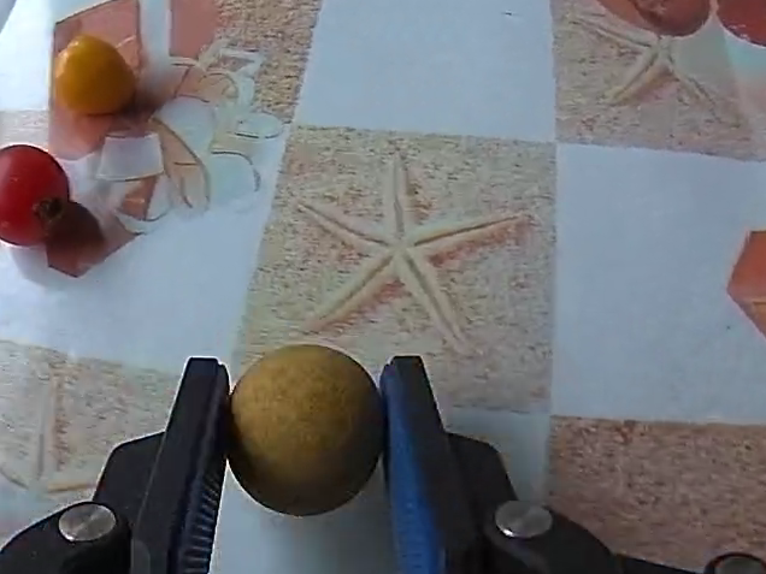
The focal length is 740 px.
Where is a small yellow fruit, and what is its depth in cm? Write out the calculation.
Position in the image: (93, 77)
Opposite edges: (93, 36), (93, 114)
Size in pixels = 114 − 36 = 78 px
True size ≈ 2.0 cm
Depth = focal length × true size ÷ size in pixels = 740 × 2.0 ÷ 78 = 19.0 cm
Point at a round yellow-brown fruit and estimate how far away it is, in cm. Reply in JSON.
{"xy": [307, 419], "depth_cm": 10.6}
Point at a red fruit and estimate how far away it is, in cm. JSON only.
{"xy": [19, 181], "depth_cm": 15.7}
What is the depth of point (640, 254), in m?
0.146
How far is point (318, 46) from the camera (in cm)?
19.4
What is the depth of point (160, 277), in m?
0.160
